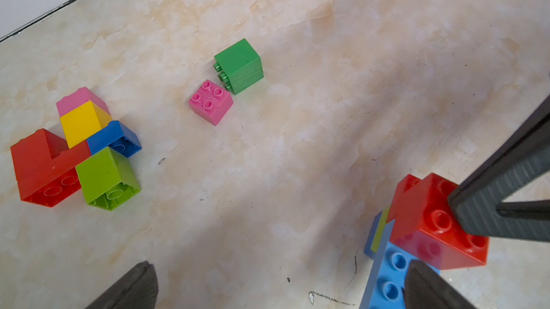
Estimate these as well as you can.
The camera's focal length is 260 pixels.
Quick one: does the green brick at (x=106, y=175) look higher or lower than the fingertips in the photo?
In the photo, the green brick at (x=106, y=175) appears higher than the fingertips.

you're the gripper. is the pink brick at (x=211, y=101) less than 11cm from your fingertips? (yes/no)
No.

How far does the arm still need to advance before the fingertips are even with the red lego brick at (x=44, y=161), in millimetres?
Estimated 134mm.

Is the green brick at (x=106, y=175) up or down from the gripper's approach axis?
To aim directly at the green brick at (x=106, y=175), the end effector must shift, in its own frame, down.

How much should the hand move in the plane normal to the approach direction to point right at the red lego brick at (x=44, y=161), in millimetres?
The gripper should go 208mm to the left and 40mm down.

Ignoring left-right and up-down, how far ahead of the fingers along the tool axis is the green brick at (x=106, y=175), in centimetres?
12.1cm in the pointing direction.

